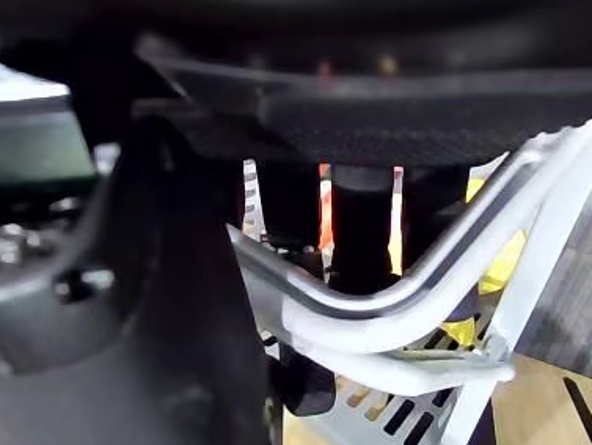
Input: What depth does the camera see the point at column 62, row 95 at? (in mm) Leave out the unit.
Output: 49
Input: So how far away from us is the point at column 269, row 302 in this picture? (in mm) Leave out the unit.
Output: 67
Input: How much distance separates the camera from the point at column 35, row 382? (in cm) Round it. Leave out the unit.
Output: 5
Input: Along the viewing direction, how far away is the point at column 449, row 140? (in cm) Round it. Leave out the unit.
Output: 5
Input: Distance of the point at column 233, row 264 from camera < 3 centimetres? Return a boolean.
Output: False
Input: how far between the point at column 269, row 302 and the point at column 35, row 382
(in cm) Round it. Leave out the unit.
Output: 3
